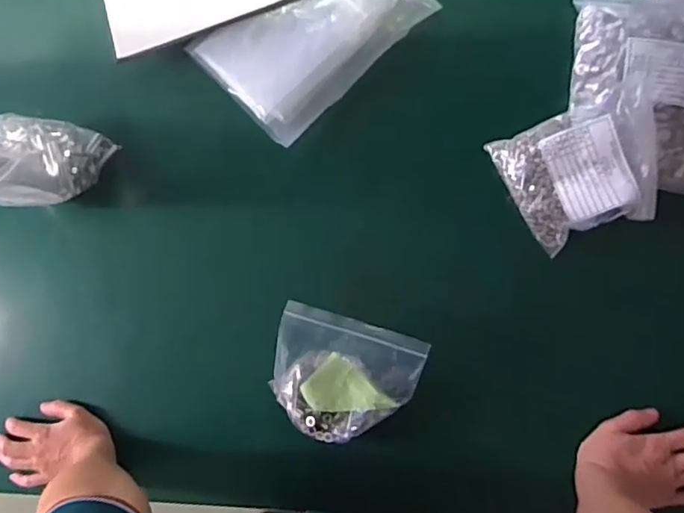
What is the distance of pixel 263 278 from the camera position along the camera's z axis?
83.9 centimetres

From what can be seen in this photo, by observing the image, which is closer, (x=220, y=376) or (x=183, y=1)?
(x=183, y=1)

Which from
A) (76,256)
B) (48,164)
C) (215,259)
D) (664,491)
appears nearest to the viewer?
(664,491)

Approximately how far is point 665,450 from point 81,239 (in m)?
0.72

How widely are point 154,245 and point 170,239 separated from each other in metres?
0.02

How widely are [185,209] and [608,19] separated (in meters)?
0.57

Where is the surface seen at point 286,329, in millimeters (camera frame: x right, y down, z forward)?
(-58, 75, 563)

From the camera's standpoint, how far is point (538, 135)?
24.41 inches

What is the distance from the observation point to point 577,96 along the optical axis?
2.048ft

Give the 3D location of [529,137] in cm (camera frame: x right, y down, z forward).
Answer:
(20.5, -13.0, 62.6)

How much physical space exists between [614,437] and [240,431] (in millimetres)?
493

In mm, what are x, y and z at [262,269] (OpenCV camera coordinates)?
(-123, 21, 840)

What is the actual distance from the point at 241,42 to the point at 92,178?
0.807 feet

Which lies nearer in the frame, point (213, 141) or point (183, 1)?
point (183, 1)

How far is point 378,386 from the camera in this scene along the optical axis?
0.56m

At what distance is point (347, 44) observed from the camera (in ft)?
2.15

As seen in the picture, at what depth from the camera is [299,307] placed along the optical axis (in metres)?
0.57

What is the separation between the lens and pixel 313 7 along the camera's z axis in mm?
659

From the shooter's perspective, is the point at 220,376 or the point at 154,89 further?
the point at 220,376

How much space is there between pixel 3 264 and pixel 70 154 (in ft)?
0.64

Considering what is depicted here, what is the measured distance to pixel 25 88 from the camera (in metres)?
0.72

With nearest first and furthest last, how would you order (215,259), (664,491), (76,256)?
1. (664,491)
2. (76,256)
3. (215,259)

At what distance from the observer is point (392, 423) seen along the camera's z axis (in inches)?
31.92
